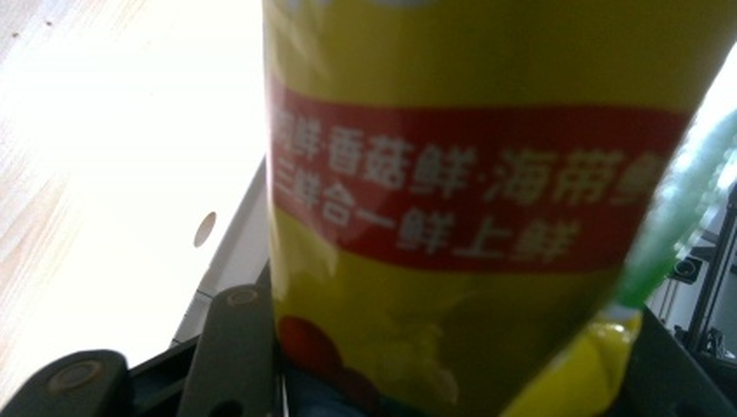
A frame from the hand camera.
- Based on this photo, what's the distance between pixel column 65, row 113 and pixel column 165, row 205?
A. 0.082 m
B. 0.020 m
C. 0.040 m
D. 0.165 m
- D
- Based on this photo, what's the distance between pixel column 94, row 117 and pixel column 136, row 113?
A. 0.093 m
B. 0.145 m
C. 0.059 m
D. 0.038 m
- D
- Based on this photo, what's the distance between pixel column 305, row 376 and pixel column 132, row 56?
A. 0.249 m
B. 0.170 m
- A
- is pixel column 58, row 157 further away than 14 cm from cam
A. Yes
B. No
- A
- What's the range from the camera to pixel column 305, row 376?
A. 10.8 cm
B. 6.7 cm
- B
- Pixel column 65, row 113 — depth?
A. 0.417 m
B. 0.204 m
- B
